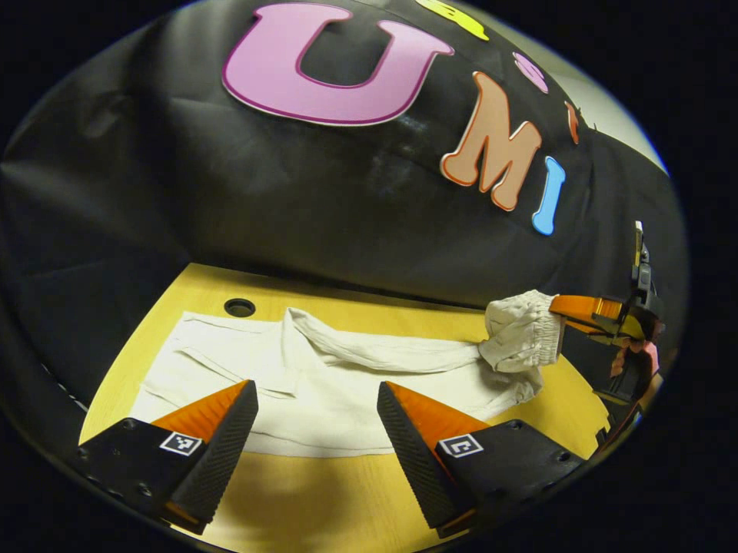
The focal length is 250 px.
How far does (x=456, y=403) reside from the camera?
32.6 cm

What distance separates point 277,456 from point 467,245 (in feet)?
1.78

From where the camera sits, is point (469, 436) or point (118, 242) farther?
point (118, 242)

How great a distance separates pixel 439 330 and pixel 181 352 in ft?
1.63

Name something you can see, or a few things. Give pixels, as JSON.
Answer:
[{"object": "gathered elastic waist", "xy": [523, 334]}, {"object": "wooden table", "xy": [308, 498]}]

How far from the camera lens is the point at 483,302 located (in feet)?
2.27

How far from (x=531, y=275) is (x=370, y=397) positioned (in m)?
0.69

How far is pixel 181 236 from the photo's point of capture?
339 mm

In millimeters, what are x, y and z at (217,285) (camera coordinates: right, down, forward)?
(-282, 18, 399)

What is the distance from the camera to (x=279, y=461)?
0.580ft

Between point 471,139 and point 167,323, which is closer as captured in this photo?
point 167,323

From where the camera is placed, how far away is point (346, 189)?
35.4 cm

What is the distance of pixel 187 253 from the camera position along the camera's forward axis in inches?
14.86

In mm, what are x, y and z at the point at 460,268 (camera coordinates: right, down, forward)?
(219, -22, 554)

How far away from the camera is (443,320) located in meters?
0.58

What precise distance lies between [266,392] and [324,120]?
40.5cm

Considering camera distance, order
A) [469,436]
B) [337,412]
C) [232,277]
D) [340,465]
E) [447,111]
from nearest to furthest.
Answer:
[469,436], [340,465], [337,412], [447,111], [232,277]

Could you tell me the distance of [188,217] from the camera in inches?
12.38
